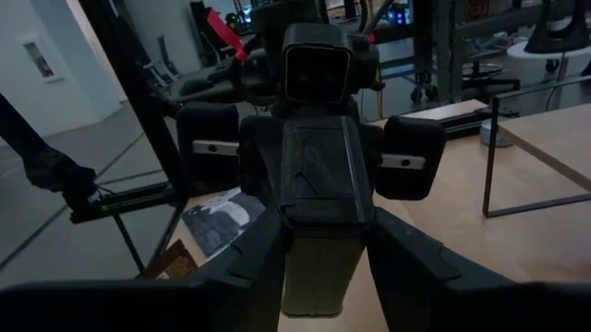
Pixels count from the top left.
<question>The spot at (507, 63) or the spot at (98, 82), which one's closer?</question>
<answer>The spot at (507, 63).</answer>
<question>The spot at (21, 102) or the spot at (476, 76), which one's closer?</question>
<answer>The spot at (476, 76).</answer>
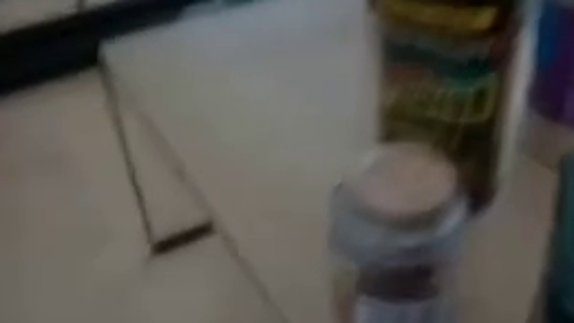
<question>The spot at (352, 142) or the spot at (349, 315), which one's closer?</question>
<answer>The spot at (349, 315).</answer>
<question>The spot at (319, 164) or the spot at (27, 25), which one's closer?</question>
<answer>The spot at (319, 164).</answer>
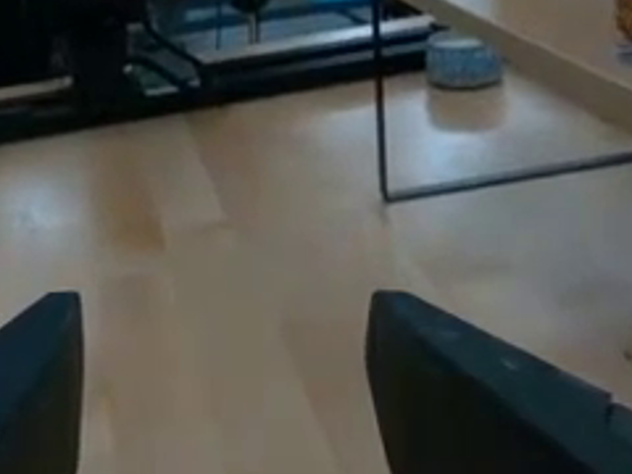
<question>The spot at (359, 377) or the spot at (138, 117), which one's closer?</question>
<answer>The spot at (359, 377).</answer>
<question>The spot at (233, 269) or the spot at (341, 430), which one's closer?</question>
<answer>The spot at (341, 430).</answer>
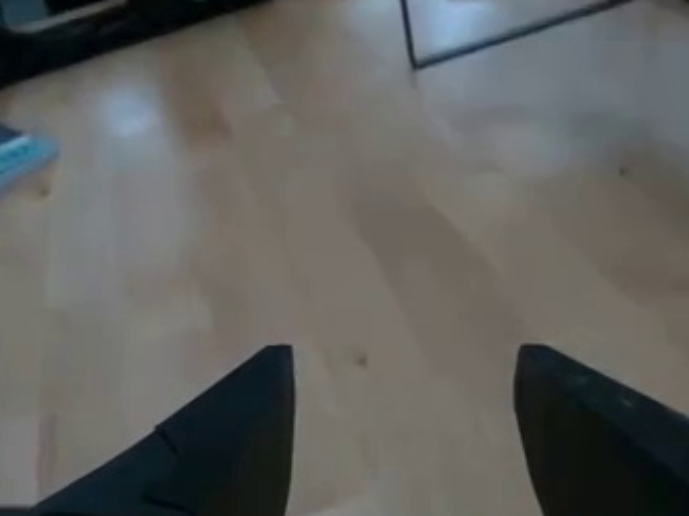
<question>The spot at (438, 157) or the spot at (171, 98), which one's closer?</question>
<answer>The spot at (438, 157).</answer>
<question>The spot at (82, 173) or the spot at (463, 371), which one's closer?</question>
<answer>The spot at (463, 371).</answer>
